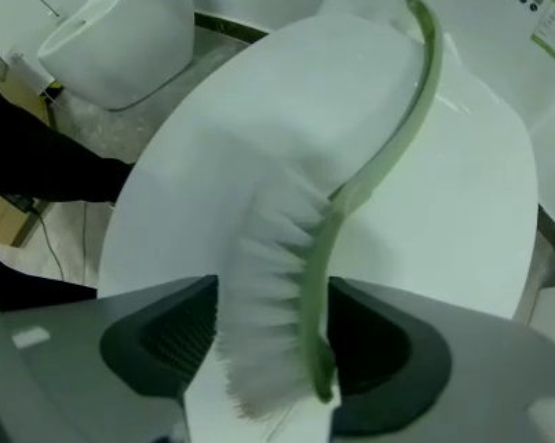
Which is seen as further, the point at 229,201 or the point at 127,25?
the point at 127,25

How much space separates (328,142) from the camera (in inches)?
5.67

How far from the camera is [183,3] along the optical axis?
456mm

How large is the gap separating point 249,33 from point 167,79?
41.8 cm

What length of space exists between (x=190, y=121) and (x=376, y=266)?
17.8cm

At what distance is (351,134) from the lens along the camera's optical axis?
14.4 centimetres

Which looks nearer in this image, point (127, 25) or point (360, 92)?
point (360, 92)

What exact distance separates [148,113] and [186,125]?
80.7 cm

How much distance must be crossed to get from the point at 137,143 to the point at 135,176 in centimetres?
76.8

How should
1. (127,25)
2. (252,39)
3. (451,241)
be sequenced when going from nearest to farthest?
(451,241)
(127,25)
(252,39)

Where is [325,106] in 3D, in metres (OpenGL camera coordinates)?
(0.039, 0.090, -0.145)

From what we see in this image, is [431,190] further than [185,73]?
No

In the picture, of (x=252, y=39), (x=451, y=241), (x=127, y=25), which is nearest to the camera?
(x=451, y=241)

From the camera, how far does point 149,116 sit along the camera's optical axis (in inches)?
27.46

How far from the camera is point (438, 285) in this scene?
0.460 feet

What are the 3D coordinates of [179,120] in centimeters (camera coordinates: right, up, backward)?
(-7.9, 7.8, -14.3)

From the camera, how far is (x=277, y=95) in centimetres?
14.6

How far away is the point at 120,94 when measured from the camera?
59.4cm

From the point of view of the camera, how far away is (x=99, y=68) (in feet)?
1.487

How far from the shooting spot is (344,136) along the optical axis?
14.4cm

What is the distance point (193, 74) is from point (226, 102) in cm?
82.5

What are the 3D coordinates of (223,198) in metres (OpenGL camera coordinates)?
(-0.038, 0.015, -0.143)

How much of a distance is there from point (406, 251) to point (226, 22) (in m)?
1.111
